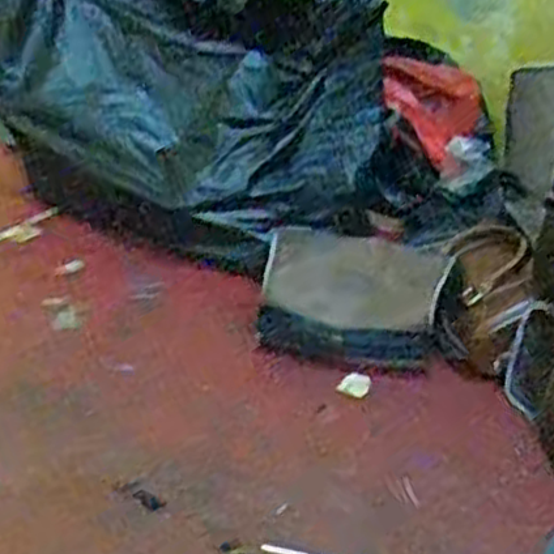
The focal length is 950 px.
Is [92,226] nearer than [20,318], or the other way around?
[20,318]

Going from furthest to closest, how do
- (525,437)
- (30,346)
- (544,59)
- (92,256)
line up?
(544,59)
(92,256)
(30,346)
(525,437)

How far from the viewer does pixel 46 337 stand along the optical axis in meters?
1.258

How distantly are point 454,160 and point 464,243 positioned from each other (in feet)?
1.495

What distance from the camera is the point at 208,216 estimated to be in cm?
133.4

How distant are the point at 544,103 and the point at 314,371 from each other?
648 mm

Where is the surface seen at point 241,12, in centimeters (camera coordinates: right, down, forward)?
(-5.1, -38.2, 139.2)

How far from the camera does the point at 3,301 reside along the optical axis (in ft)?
4.302

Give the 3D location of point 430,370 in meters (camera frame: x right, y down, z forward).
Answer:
(0.184, 0.112, 1.125)

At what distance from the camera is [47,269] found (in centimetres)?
135.9

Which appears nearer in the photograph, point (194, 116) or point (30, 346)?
point (30, 346)

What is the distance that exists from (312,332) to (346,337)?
0.046 m

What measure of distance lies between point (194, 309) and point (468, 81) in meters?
0.668

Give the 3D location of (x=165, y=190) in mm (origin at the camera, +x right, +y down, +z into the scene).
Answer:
(-157, -123, 1372)

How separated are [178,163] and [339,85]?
10.43 inches

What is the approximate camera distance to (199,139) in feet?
4.466

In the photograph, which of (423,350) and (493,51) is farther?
(493,51)

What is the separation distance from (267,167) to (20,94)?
1.419 feet

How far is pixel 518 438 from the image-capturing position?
1059mm

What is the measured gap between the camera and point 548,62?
152.6 centimetres

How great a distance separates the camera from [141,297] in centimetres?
129.9

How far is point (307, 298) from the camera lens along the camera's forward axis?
1.207 metres

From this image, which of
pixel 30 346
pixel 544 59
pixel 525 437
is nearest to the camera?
pixel 525 437
